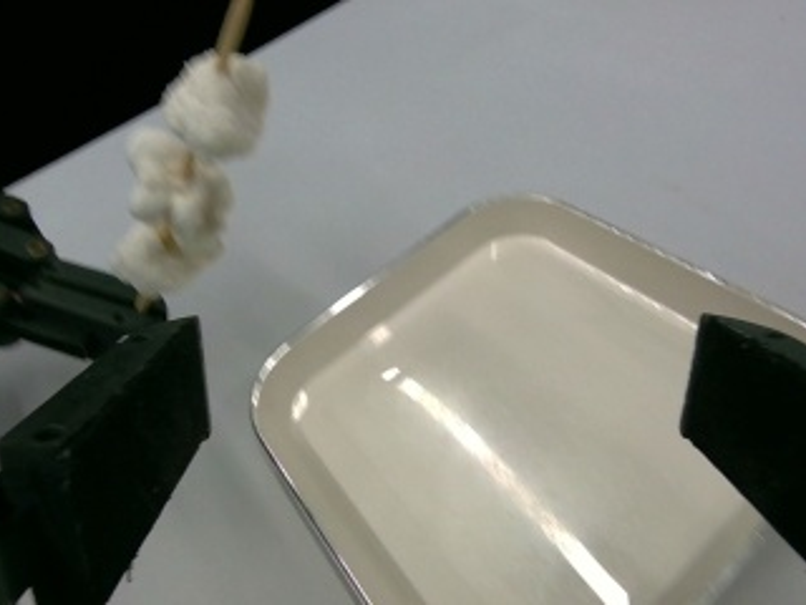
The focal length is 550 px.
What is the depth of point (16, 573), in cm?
6.0
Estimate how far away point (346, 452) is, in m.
0.20
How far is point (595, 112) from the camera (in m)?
0.29
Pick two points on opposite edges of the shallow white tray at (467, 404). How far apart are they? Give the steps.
Actual size ≈ 15.6 cm
Edge pixels: (311, 327), (752, 543)
Apparent size = √((752 − 311)² + (543 − 327)²) = 491 px
